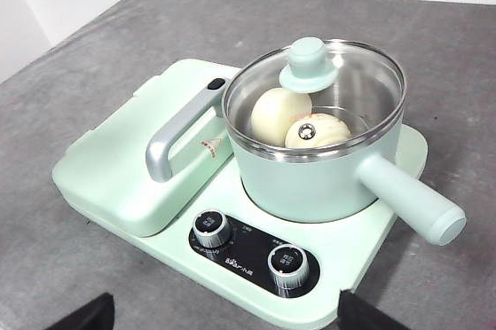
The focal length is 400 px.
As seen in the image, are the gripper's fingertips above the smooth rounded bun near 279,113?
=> No.
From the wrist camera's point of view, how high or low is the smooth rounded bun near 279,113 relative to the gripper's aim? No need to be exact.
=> It's 2 centimetres up.
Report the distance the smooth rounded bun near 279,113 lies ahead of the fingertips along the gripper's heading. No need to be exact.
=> Roughly 28 centimetres.
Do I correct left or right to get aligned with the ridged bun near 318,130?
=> From what I can see, right.
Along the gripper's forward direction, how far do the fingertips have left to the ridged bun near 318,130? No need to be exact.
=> I'd say 25 centimetres.
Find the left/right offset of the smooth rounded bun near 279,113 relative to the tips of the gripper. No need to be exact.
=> Roughly 5 centimetres right for the smooth rounded bun near 279,113.
